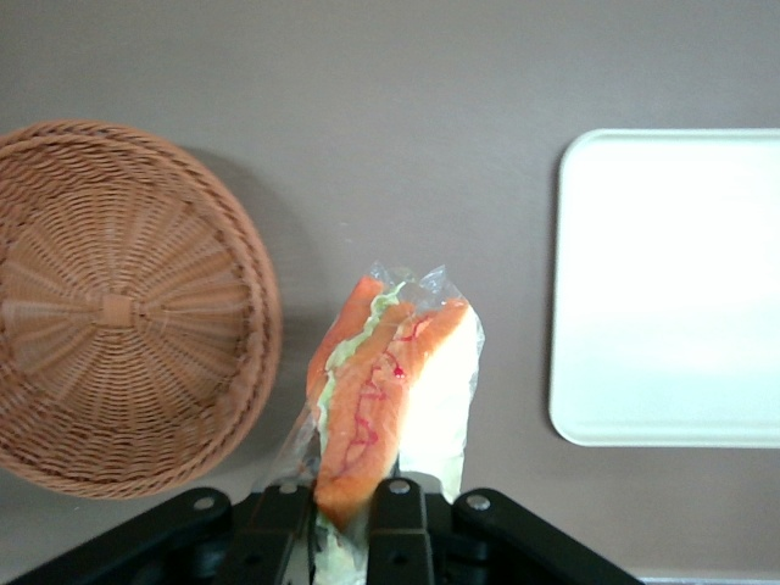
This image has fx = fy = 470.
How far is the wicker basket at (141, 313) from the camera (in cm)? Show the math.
True size ≈ 28.0 cm
Edge pixels: (140, 132), (140, 494)
Apparent size = 494 - 132 = 362 px
Depth = focal length * true size / apparent size = 470 * 28.0 / 362 = 36.4 cm
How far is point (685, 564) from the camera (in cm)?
43.3
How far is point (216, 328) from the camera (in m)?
0.396
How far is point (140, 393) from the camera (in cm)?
40.6
